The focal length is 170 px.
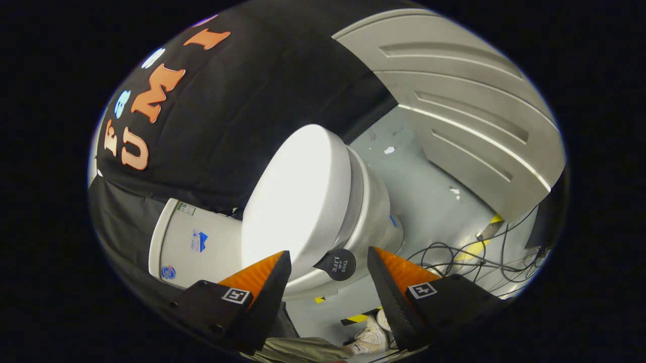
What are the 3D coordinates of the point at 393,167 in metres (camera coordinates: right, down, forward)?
(0.287, -0.106, 0.680)

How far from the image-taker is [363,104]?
84.3 centimetres

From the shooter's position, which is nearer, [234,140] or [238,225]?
[238,225]

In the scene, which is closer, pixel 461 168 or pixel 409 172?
pixel 461 168

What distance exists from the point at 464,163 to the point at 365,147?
0.593 meters

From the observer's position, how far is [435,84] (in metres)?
0.160

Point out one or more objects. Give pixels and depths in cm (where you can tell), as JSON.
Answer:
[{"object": "white tank", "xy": [194, 242], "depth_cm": 36.7}, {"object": "grey ribbed panel", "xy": [464, 116]}, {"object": "grey floor", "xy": [429, 186], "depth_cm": 53.6}]

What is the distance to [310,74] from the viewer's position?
0.635m

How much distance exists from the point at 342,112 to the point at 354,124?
12.2 centimetres

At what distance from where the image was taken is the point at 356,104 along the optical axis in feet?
2.734

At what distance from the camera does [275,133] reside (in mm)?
829

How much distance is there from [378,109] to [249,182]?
3.197ft

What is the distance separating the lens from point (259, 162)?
92.7cm

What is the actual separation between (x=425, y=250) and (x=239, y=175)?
3.494 ft

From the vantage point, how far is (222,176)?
2.940 feet

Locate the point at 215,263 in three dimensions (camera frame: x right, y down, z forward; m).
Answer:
(-0.345, 0.265, 0.367)

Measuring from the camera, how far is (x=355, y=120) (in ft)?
3.003

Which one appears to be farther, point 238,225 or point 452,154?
point 238,225
